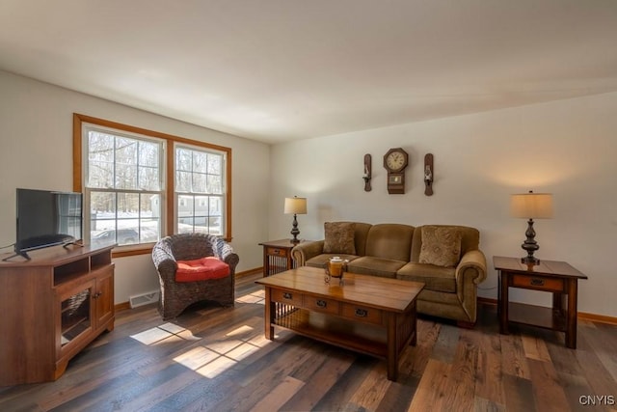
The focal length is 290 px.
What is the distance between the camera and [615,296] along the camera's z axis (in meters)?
2.93

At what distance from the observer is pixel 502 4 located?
64.9 inches

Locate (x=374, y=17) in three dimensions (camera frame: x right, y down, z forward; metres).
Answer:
(0.40, -1.15, 1.76)

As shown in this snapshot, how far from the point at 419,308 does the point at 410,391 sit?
1.23m

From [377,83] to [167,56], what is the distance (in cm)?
180

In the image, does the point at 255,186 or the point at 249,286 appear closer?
the point at 249,286

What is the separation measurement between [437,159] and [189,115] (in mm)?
3261

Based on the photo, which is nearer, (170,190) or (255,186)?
(170,190)

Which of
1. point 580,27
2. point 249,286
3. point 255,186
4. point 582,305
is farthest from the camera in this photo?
point 255,186

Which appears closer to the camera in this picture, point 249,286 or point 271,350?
point 271,350

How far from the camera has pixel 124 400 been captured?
5.75ft

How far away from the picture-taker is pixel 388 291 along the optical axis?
2287 millimetres

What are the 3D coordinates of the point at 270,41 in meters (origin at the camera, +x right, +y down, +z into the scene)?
(-0.27, -1.15, 2.02)

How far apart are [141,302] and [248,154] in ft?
8.86

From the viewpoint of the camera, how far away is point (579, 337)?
2.64 m

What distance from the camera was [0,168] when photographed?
2469 millimetres

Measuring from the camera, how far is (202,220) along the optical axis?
4.25 m

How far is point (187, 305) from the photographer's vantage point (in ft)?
10.1

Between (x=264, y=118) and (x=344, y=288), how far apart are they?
2.45 m

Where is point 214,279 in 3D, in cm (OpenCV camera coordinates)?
(-105, 82, 321)

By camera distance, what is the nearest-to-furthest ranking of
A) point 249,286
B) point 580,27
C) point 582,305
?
point 580,27, point 582,305, point 249,286

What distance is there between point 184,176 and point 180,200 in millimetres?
339

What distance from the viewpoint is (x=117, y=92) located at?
2912mm
